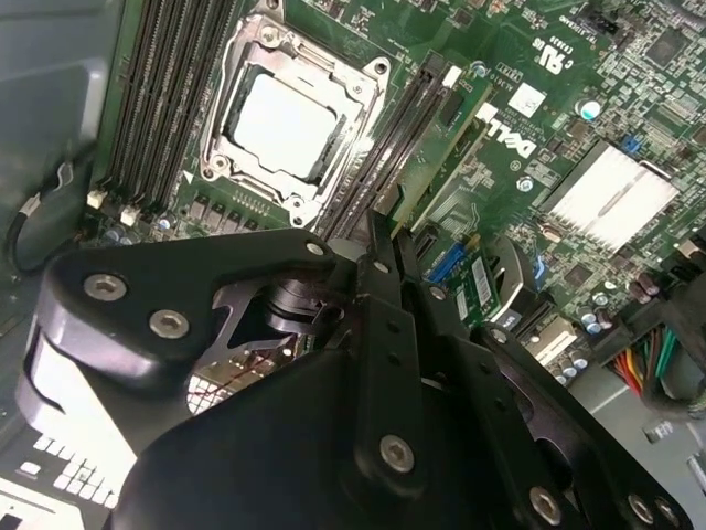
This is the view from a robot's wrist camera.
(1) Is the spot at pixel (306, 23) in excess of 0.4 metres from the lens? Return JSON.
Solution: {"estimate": false}
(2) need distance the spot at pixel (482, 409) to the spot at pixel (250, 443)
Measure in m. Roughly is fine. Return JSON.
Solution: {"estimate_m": 0.04}
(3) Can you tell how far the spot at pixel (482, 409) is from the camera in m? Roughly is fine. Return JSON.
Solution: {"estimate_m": 0.08}
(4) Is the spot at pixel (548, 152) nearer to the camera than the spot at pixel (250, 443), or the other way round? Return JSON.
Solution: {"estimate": "spot at pixel (250, 443)"}
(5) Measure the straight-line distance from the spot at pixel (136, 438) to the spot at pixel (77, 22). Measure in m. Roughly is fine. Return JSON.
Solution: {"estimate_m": 0.19}
